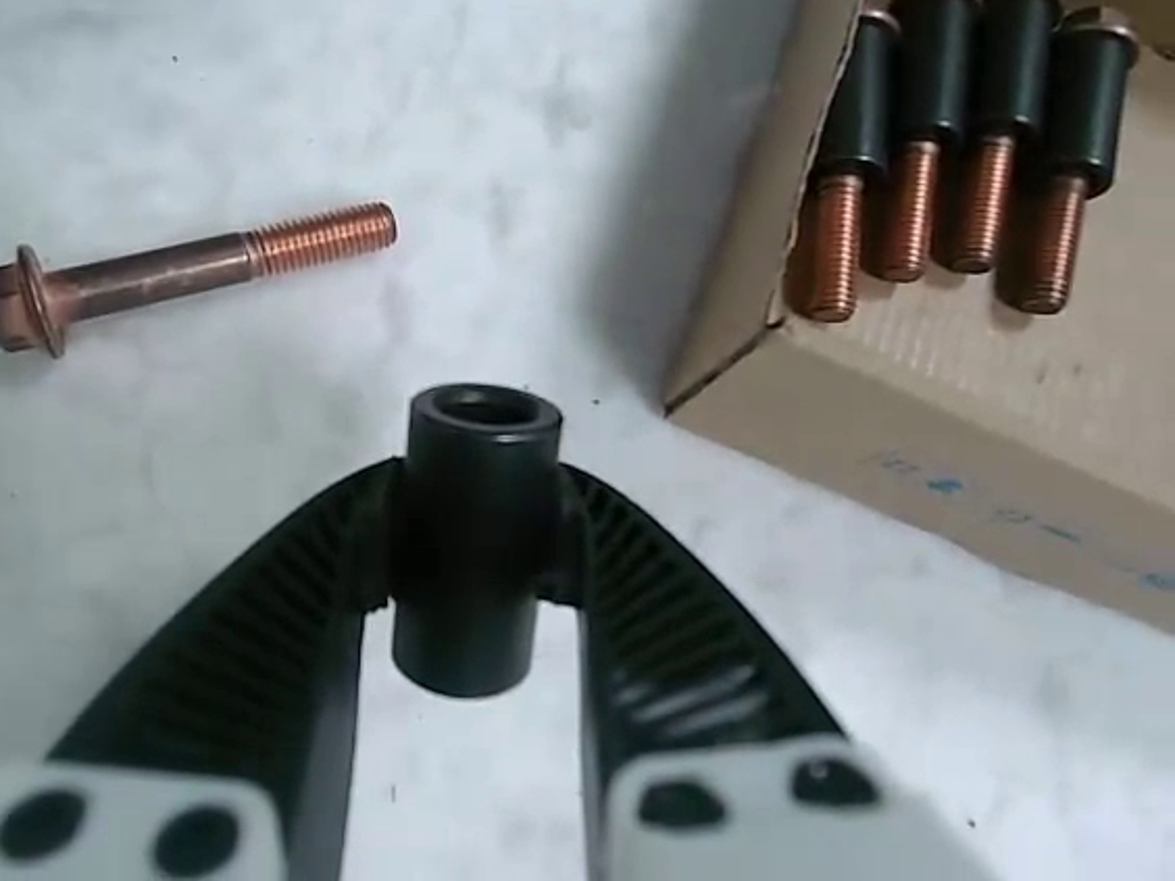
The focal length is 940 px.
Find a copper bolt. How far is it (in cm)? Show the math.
Location: (905, 240)
Endpoints: (896, 279), (919, 139)
Span in pixels = sqrt((919 - 896)^2 + (279 - 139)^2) = 142 px
Actual span ≈ 3.0 cm
Depth = focal length * actual span / span in pixels = 940 * 3.0 / 142 = 19.9 cm
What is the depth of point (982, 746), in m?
0.177
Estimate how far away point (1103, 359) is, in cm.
21.0
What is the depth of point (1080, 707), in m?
0.182
